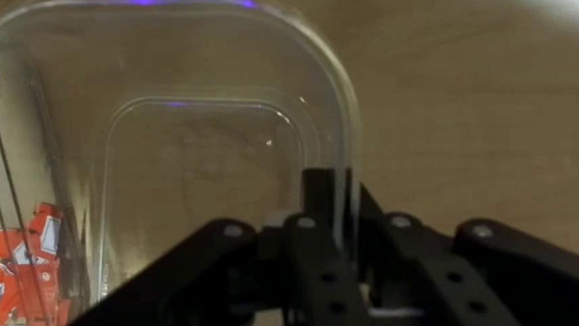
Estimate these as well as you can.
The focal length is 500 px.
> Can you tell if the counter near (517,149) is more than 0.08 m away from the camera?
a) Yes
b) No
a) Yes
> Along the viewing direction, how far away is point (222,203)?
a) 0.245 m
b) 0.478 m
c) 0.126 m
a) 0.245 m
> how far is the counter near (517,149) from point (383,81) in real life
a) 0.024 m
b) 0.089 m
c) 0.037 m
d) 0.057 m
d) 0.057 m
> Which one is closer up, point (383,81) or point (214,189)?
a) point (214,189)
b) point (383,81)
b) point (383,81)
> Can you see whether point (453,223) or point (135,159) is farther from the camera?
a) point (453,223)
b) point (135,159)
b) point (135,159)
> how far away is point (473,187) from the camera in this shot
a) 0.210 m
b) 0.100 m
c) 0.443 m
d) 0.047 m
a) 0.210 m
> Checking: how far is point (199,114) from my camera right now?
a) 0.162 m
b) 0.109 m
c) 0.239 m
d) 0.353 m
c) 0.239 m
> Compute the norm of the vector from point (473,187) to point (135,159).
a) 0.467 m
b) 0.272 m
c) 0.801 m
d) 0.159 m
d) 0.159 m
